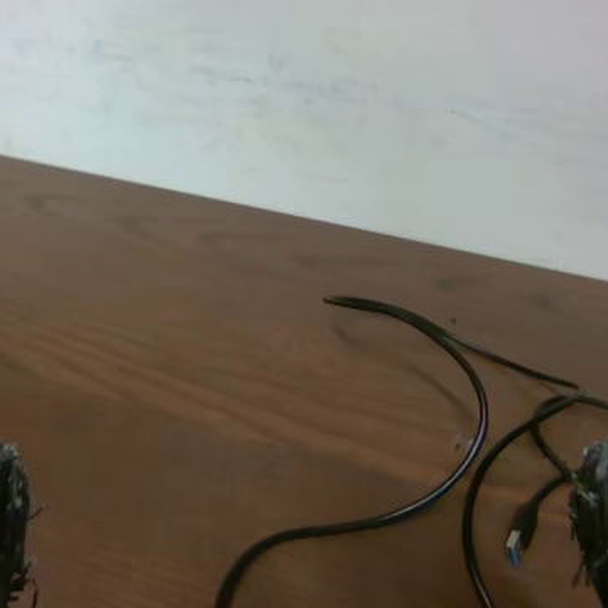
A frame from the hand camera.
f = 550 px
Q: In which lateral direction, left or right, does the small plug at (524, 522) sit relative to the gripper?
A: Right
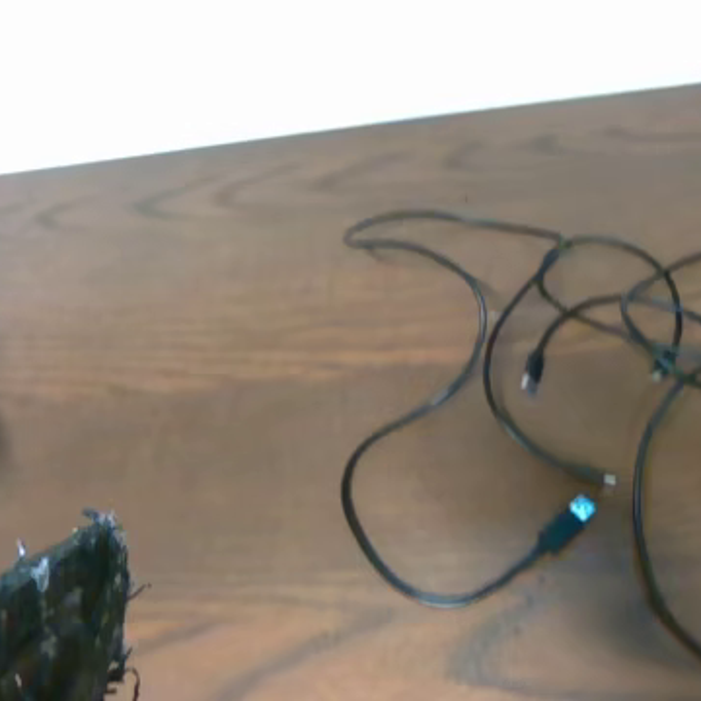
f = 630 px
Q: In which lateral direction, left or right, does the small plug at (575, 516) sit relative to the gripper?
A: Right
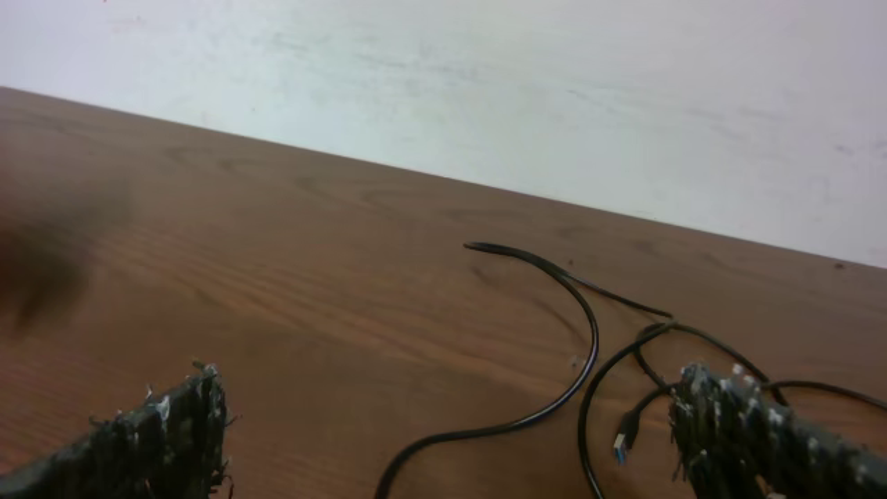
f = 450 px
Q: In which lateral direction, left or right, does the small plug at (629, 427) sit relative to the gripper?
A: Right
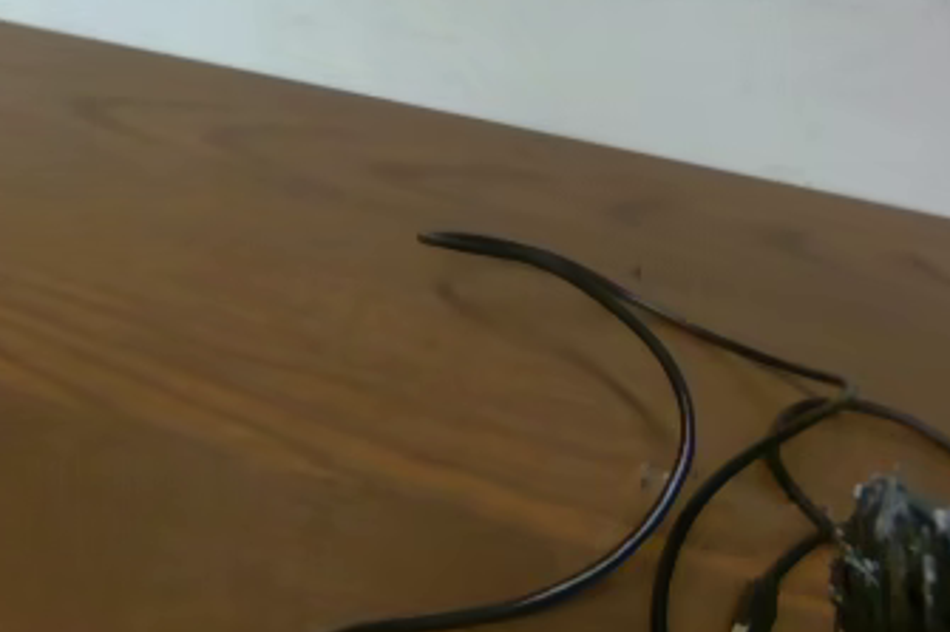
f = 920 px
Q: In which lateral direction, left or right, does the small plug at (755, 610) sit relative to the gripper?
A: Right
